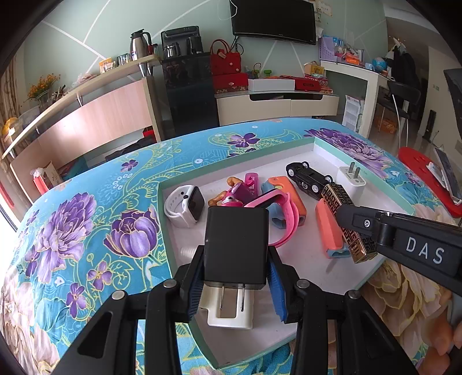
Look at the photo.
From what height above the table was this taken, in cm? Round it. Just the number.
16
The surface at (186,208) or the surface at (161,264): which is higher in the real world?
surface at (186,208)
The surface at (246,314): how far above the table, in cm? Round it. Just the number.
3
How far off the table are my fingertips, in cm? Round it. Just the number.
5
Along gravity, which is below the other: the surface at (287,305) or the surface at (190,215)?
surface at (190,215)
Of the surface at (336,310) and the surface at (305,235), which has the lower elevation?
surface at (305,235)
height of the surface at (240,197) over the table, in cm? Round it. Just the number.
3
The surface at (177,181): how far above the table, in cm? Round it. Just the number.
2
